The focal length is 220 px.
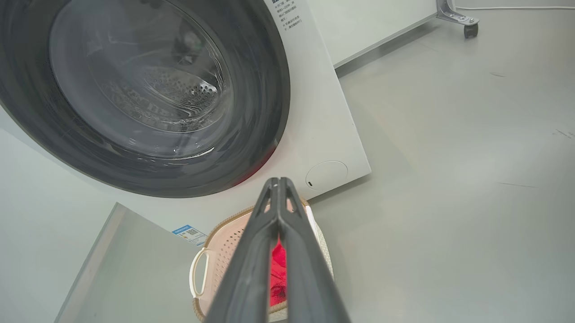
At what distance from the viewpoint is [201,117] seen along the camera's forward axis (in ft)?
1.504

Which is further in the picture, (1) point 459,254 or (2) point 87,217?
(2) point 87,217

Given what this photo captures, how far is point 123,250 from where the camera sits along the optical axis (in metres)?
1.082

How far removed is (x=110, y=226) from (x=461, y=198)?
5.108 feet

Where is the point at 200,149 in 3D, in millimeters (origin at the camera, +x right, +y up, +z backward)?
(-186, 65, -472)

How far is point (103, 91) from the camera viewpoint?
0.405m

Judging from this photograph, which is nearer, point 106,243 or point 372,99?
point 372,99

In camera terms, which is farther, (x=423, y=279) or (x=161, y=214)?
(x=161, y=214)

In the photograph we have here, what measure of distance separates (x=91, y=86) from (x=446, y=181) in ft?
2.511

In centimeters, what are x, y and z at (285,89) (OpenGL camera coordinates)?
(-0.3, 15.8, -39.0)

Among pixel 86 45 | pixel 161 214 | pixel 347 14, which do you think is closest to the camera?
pixel 86 45

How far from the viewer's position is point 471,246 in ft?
1.348

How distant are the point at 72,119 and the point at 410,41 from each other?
1251mm

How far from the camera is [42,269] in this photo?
859 millimetres

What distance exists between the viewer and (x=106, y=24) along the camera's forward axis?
1.075 feet

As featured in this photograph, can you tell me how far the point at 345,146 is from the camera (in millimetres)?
521

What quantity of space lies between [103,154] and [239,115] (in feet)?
0.973

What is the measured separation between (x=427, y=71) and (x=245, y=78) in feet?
2.505

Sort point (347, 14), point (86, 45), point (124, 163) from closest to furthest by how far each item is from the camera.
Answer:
1. point (86, 45)
2. point (124, 163)
3. point (347, 14)

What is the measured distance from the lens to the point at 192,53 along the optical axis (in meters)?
0.378

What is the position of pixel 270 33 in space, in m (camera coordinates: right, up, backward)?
(-0.025, 0.219, -0.328)

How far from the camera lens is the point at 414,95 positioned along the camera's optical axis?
2.491ft

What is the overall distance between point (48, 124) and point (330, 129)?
1.781 feet
